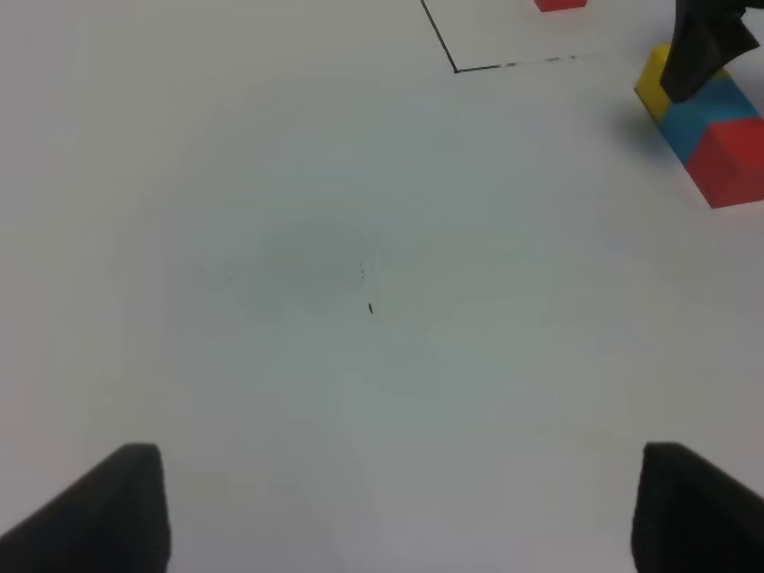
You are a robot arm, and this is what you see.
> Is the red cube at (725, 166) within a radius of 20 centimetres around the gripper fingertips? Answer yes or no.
No
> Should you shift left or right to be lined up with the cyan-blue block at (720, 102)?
Right
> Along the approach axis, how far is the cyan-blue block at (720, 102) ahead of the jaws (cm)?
~37.4 centimetres
